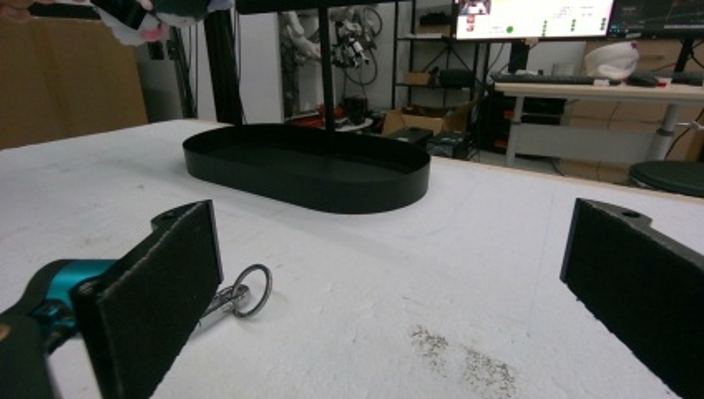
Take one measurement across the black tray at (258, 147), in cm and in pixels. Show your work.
Physical size ≈ 25.5 cm
Edge pixels: (185, 151), (427, 184)
Apparent size = √((427 − 185)² + (184 − 151)²) = 244 px
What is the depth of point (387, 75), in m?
3.360
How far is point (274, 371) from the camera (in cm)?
16.1
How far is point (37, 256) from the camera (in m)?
0.247
